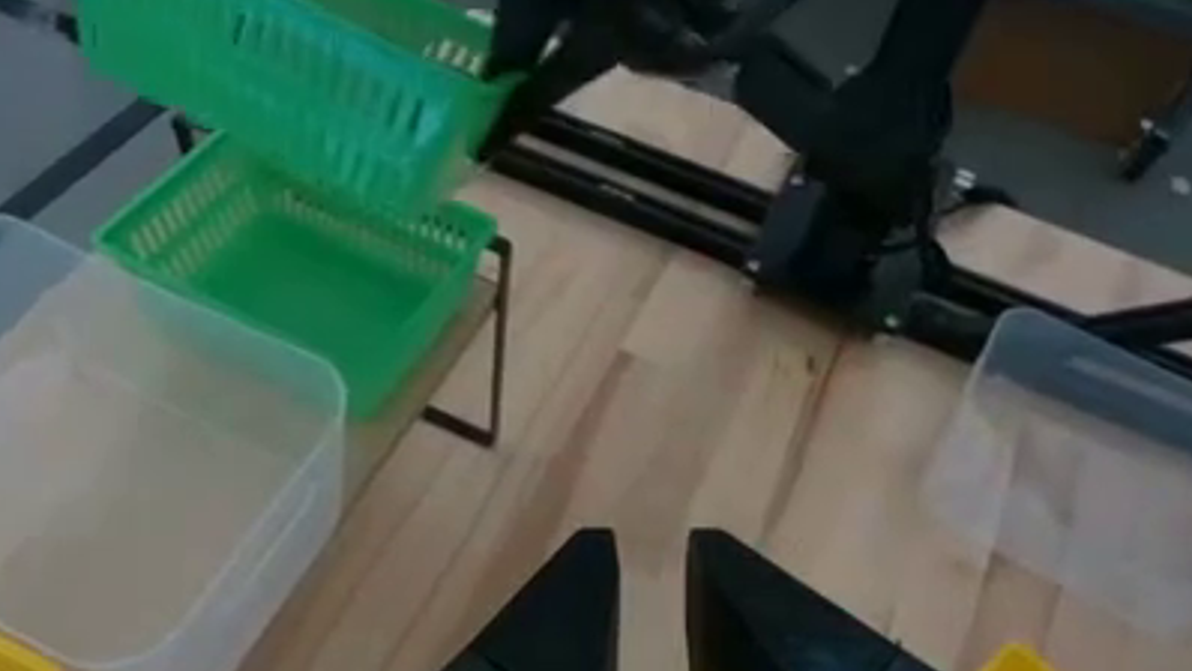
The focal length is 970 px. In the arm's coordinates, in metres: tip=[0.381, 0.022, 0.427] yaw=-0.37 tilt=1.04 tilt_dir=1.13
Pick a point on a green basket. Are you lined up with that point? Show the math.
Green basket: pixel (300, 262)
Where the gripper would land if lowered vertically: below the picture
Offset right in the picture ≈ -0.125 m
Offset up in the picture ≈ 0.322 m
Picture right, in the arm's axes = (cos(yaw), sin(yaw)) = (cos(-0.37), sin(-0.37)) = (0.932, -0.362)
Picture up, in the arm's axes = (-sin(yaw), cos(yaw)) = (0.362, 0.932)
Move = offset right × picture right + offset up × picture up = -0.125 × (0.932, -0.362) + 0.322 × (0.362, 0.932) = (0.000, 0.345) m
Target = tip + move = (0.381, 0.022) + (0.000, 0.345) = (0.381, 0.367) m
Distance to move = √(0.000² + 0.345²) = 0.345 m
Lined up (within 0.02 m)? 0.345 ≥ 0.02, so no
